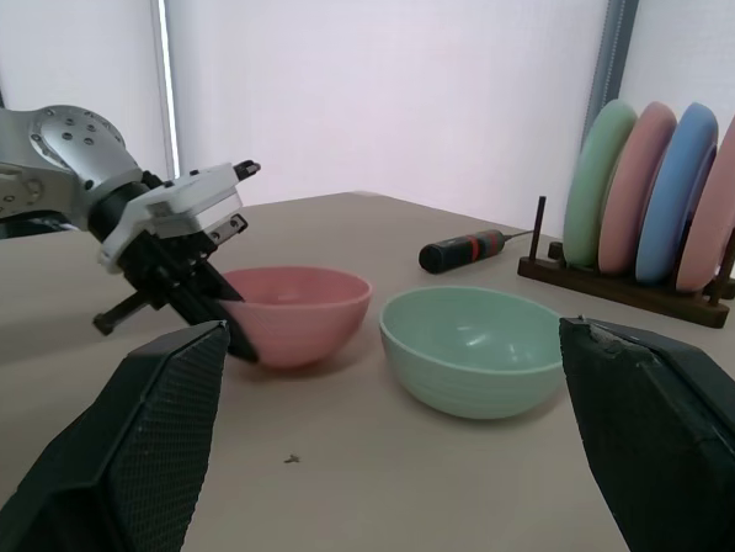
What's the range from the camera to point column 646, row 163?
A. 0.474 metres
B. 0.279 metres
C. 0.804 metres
A. 0.474 metres

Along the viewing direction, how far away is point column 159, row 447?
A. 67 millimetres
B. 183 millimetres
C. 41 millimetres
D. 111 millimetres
A. 67 millimetres

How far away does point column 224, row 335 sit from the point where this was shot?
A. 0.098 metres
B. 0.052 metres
A. 0.098 metres

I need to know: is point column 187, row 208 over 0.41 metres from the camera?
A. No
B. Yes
A. No

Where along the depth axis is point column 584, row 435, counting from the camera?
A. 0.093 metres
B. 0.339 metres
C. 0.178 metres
A. 0.093 metres

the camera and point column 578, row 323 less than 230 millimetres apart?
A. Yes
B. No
A. Yes

